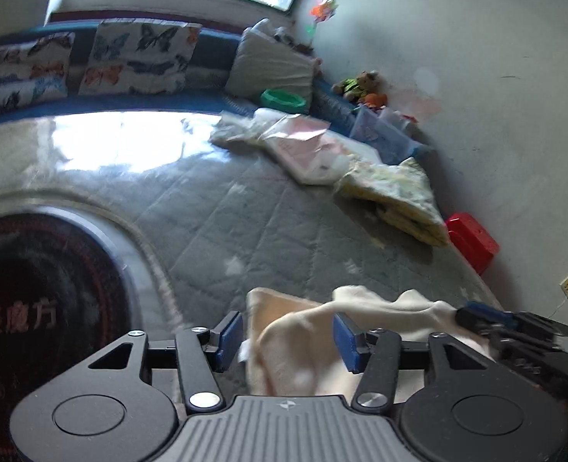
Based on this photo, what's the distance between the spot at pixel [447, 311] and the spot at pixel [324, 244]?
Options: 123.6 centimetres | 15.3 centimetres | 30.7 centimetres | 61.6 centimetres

15.3 centimetres

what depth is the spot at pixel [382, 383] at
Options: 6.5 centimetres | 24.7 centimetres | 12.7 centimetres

6.5 centimetres

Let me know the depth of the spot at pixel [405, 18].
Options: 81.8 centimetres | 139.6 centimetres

139.6 centimetres

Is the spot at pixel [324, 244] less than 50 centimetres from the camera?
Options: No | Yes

Yes

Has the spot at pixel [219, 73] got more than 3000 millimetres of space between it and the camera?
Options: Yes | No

No

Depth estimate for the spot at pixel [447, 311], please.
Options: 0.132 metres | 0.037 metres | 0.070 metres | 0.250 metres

0.250 metres

